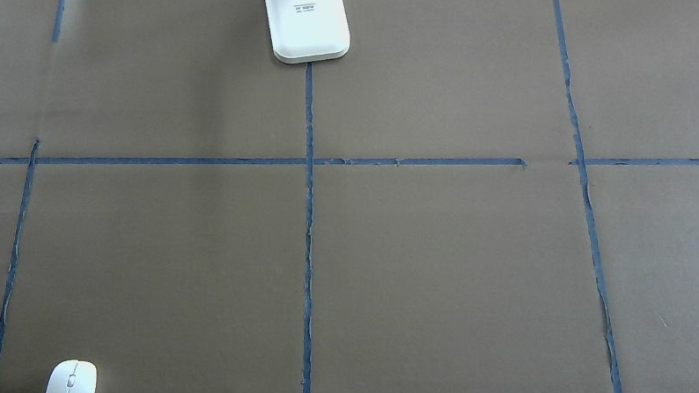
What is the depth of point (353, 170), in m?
0.90
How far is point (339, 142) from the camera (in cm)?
90.8
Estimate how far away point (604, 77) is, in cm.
95.5
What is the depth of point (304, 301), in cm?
82.4
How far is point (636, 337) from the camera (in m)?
0.81
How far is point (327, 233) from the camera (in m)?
0.86
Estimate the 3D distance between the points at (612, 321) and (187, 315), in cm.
57.1
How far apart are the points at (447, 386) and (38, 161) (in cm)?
66.1
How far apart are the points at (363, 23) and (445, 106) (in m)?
0.20
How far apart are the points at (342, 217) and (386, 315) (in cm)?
15.4
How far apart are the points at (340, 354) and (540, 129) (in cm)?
45.9
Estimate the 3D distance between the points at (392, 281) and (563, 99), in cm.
40.2
